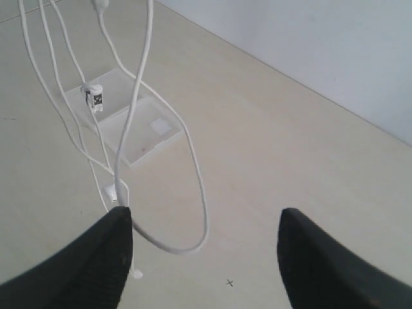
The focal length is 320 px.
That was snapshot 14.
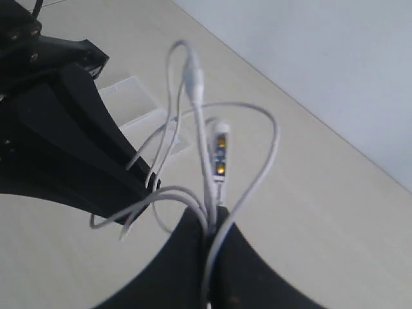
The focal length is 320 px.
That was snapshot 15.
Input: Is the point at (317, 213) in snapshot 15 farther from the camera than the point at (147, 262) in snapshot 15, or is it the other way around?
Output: The point at (317, 213) in snapshot 15 lies farther out.
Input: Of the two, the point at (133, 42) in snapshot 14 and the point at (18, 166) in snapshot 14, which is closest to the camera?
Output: The point at (18, 166) in snapshot 14 is the nearer one.
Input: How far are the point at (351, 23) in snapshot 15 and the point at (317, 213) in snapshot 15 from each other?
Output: The distance is about 11.9 inches.
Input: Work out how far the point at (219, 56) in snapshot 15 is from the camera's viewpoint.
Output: That's 27.5 inches.
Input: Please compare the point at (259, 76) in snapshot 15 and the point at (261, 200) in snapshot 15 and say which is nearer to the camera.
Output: The point at (261, 200) in snapshot 15 is closer to the camera.
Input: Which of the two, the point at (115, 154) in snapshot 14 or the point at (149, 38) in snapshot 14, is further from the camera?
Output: The point at (149, 38) in snapshot 14 is further away.
